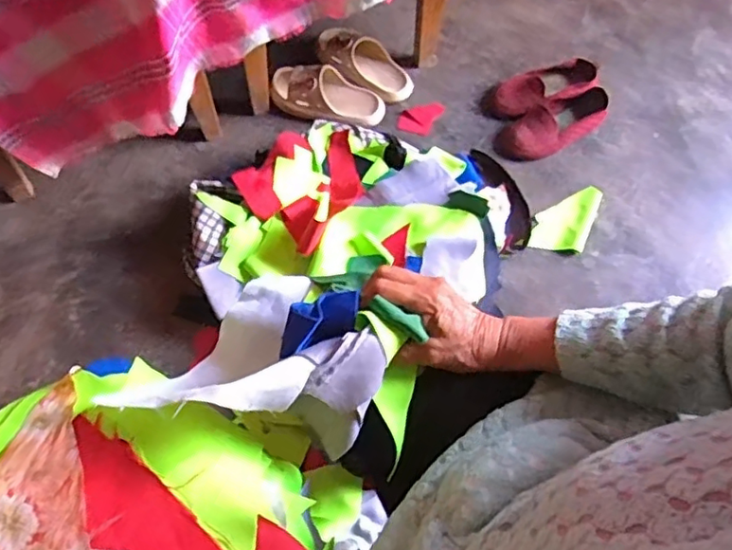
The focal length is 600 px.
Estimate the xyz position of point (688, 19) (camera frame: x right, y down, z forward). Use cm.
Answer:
(68.2, -53.9, 127.3)

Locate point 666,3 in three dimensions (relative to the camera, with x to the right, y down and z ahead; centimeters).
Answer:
(64.8, -58.5, 129.9)

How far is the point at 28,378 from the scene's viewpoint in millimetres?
946

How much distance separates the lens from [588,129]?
3.720 feet

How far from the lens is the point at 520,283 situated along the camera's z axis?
1015mm

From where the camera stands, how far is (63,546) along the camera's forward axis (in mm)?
409

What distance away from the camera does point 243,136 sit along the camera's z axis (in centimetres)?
113.4

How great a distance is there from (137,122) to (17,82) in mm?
167

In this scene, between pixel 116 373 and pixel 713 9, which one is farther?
pixel 713 9

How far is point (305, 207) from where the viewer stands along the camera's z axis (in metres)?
0.97

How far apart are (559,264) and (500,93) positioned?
0.36m

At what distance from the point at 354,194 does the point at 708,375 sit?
674mm

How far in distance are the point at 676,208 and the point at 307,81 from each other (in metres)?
0.71

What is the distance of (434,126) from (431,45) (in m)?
0.18

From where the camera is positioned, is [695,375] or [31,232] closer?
[695,375]

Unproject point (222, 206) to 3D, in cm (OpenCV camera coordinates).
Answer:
(-22.6, -10.8, 94.8)

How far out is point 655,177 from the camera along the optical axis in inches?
43.81

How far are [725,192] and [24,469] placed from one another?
118.7 centimetres

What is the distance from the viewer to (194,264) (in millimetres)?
930

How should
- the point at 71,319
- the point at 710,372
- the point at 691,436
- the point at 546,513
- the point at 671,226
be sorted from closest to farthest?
the point at 691,436 < the point at 546,513 < the point at 710,372 < the point at 71,319 < the point at 671,226

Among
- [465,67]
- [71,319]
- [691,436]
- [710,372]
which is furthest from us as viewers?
[465,67]

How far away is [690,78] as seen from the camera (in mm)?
1198

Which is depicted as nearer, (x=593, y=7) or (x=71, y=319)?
(x=71, y=319)
